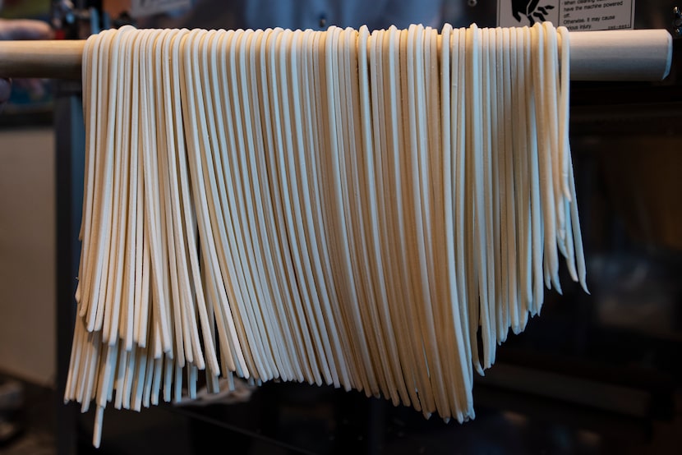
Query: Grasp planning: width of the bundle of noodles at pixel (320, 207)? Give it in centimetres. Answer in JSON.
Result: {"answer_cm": 25.5}
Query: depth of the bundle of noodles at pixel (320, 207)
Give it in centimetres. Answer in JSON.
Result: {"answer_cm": 34.4}
